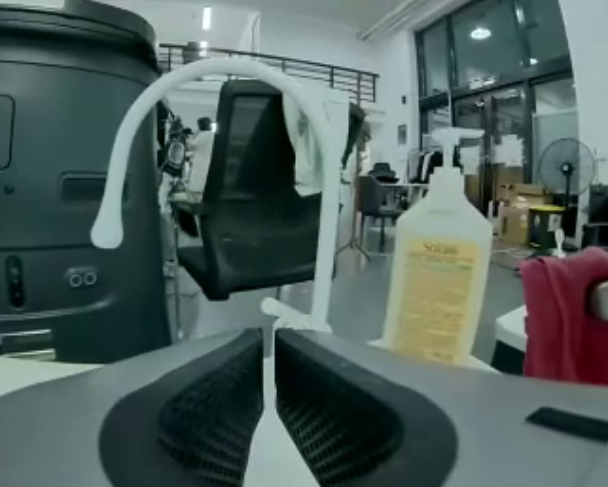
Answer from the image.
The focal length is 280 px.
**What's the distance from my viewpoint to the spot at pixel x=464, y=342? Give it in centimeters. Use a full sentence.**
The camera sees the spot at pixel x=464, y=342 at a depth of 29.0 centimeters.

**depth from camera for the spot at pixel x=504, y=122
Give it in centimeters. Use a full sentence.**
Measured from the camera, the spot at pixel x=504, y=122 is 469.8 centimeters away.

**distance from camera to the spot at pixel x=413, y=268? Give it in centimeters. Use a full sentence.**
Measured from the camera, the spot at pixel x=413, y=268 is 29.8 centimeters away.

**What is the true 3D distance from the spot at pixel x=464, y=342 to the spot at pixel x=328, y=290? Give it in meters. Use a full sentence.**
The actual distance between the spot at pixel x=464, y=342 and the spot at pixel x=328, y=290 is close to 0.160 meters.

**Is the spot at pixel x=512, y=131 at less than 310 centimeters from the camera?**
No.

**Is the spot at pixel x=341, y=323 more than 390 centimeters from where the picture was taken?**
No.

